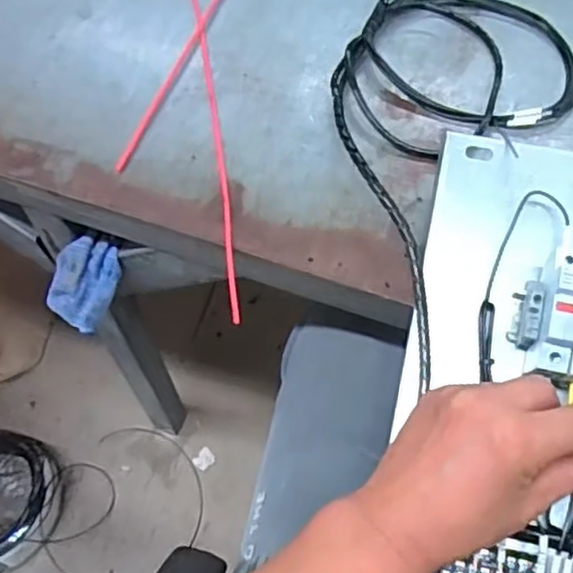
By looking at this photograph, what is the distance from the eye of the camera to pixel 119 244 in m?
0.591

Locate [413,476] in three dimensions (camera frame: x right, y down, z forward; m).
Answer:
(0.068, 0.102, 0.367)

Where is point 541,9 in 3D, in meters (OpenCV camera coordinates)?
(0.239, -0.260, 0.622)

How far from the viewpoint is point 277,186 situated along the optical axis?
1.732ft

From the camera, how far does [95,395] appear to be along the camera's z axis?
105.8 centimetres

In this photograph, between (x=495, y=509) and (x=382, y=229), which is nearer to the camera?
(x=495, y=509)

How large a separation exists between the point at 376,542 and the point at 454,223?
0.740 feet

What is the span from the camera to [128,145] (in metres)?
0.552

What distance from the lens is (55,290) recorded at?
1.947 ft

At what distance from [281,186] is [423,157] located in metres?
0.116

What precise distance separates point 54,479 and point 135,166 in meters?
0.602

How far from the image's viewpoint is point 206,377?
1130 millimetres

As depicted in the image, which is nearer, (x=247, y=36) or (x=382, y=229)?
(x=382, y=229)

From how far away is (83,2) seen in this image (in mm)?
645

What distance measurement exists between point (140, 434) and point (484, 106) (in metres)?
0.729

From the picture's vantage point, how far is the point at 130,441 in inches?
41.21

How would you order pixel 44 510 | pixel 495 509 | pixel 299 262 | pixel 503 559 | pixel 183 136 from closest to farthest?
pixel 495 509, pixel 503 559, pixel 299 262, pixel 183 136, pixel 44 510

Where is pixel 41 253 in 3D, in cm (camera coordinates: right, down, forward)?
(-22.9, -3.2, 64.5)

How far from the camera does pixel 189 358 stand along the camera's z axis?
44.77 inches

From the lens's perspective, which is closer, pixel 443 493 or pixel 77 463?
pixel 443 493

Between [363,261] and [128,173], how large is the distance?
0.198 metres

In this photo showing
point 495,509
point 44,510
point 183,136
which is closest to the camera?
point 495,509

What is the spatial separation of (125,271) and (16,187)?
4.43 inches
